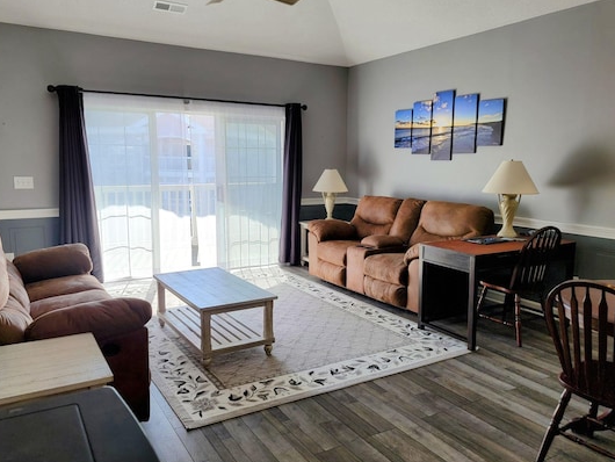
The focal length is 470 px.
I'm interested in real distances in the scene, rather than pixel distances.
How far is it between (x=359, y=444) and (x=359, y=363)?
0.90 metres

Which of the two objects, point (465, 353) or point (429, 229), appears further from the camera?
point (429, 229)

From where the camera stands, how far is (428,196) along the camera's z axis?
17.5 ft

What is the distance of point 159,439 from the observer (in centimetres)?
234

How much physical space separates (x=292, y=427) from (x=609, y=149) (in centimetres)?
321

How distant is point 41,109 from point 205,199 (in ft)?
6.36

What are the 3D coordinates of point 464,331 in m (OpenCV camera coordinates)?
(1.27, 0.81, 3.84)

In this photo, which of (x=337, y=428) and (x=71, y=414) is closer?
(x=71, y=414)

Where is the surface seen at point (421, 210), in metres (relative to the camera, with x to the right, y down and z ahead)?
(1.20, -0.22, 4.95)

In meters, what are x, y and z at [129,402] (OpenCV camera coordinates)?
(-0.90, 0.87, 2.39)

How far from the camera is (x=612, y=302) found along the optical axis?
2.15m

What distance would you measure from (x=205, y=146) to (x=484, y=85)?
3.11 metres

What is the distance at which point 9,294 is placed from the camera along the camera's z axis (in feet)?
8.51

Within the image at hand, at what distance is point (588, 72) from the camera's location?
381 cm

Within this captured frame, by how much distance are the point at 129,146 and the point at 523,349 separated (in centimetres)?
425

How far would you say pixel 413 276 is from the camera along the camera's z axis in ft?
13.3

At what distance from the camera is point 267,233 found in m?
6.05

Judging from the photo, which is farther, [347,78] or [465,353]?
[347,78]

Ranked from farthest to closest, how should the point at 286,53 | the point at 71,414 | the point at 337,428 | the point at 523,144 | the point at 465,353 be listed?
the point at 286,53, the point at 523,144, the point at 465,353, the point at 337,428, the point at 71,414

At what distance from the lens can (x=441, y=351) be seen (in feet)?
11.3

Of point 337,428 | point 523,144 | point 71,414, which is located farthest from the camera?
point 523,144

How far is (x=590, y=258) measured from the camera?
3.92m

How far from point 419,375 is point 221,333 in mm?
1418
